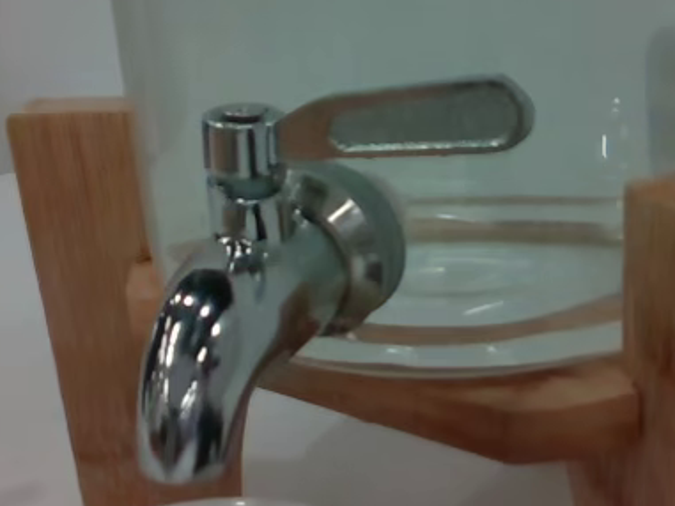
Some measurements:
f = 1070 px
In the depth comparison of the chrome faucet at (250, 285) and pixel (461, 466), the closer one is the chrome faucet at (250, 285).
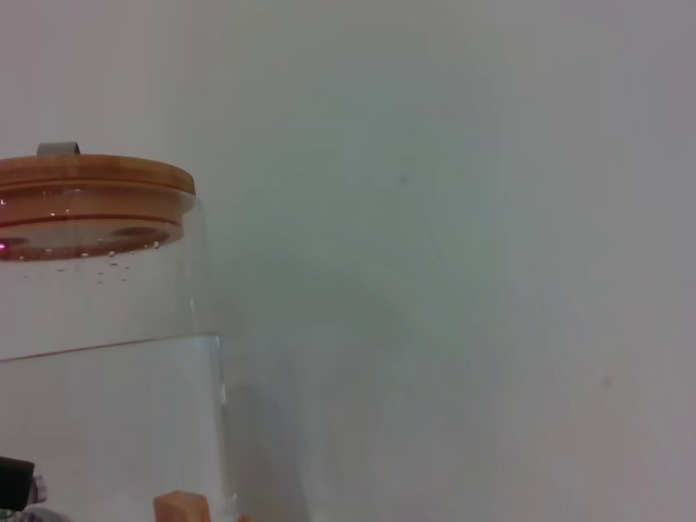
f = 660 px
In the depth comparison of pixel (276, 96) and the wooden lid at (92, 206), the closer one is the wooden lid at (92, 206).
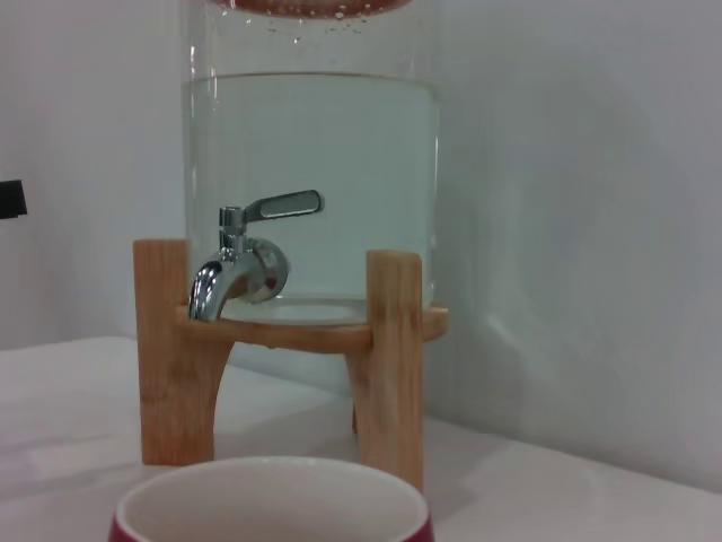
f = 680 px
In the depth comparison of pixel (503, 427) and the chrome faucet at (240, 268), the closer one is the chrome faucet at (240, 268).
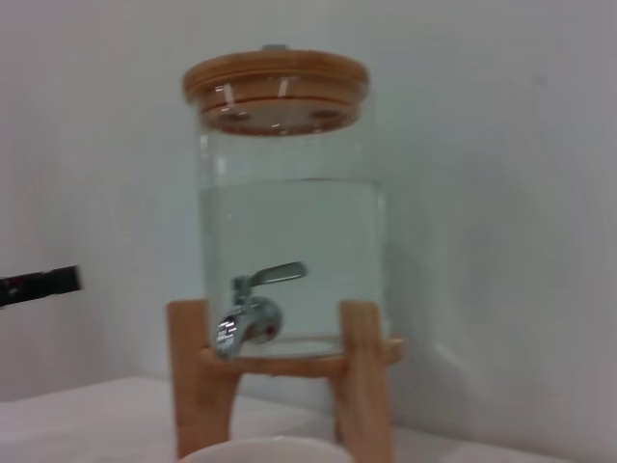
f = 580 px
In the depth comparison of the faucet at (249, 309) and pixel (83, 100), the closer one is the faucet at (249, 309).
